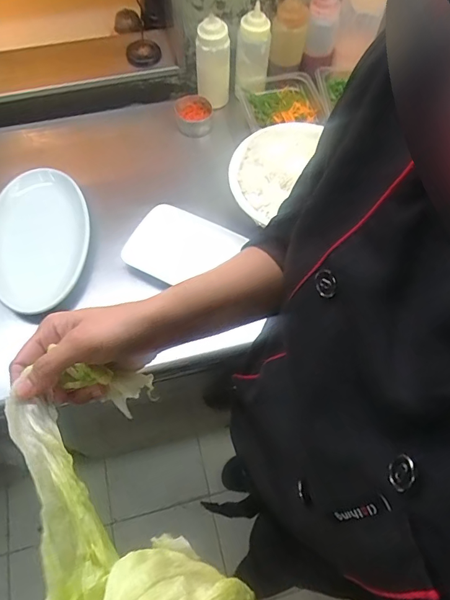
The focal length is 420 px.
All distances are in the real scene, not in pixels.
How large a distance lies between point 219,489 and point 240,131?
3.166 ft

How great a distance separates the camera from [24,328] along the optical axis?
0.658 m

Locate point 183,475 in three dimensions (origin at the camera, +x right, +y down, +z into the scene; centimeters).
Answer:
(-12.4, 52.1, 124.4)

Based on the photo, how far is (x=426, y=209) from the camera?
0.665 ft

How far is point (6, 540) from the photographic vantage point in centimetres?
115.8

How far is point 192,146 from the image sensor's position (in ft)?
2.637

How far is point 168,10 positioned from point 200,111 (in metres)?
0.216

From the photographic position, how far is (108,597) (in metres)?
0.242

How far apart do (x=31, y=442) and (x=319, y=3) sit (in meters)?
0.851

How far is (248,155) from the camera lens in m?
0.695

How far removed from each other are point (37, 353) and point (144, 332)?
0.272ft

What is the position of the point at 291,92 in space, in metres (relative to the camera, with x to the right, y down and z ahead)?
(0.131, -0.406, 0.822)

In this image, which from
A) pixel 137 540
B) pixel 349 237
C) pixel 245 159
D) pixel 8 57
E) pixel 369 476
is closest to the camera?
pixel 369 476

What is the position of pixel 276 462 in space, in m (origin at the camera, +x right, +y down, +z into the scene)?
(0.037, 0.119, 0.307)

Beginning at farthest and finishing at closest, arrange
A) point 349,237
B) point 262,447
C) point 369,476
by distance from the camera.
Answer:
point 262,447, point 349,237, point 369,476

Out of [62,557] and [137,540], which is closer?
[62,557]

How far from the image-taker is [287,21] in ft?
2.508

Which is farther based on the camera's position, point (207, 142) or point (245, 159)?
point (207, 142)

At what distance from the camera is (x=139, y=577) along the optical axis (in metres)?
0.250

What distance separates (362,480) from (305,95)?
768 millimetres

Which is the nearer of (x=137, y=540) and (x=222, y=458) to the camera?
(x=137, y=540)

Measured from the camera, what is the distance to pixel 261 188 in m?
0.664

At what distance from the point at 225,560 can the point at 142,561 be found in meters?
0.951
